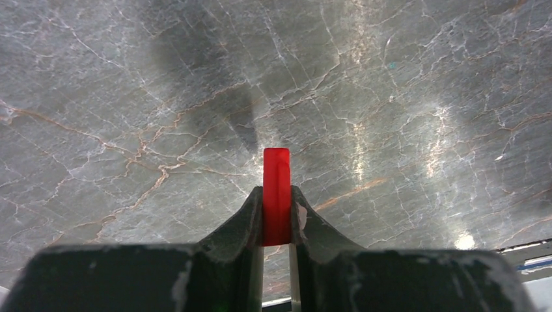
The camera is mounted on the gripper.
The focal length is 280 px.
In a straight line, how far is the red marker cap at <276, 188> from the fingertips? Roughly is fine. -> 4 cm
